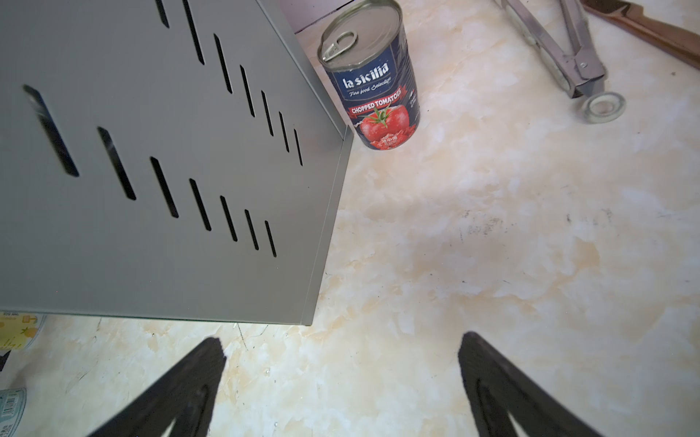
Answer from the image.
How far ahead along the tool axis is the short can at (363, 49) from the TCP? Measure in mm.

163

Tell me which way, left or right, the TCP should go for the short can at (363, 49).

right

